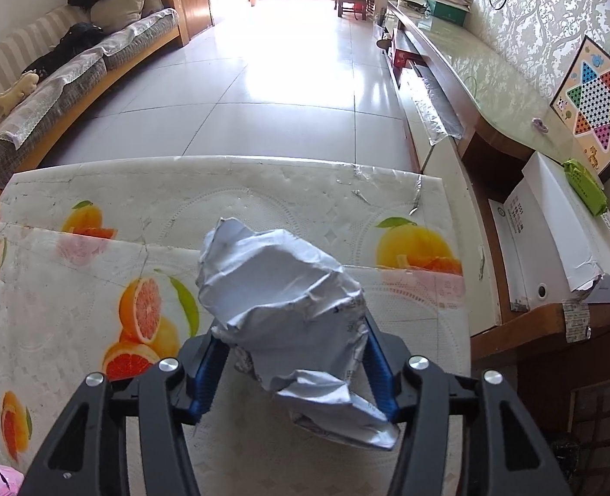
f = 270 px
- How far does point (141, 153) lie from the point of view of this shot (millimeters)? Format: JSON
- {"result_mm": 837}
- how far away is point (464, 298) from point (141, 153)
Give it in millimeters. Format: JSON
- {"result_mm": 1080}
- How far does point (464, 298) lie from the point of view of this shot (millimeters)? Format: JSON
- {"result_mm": 132}
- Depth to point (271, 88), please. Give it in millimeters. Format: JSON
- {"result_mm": 1064}
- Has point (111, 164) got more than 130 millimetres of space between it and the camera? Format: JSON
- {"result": true}
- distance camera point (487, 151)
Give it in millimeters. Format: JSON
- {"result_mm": 395}
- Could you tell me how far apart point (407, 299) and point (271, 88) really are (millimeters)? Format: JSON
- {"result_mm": 1221}
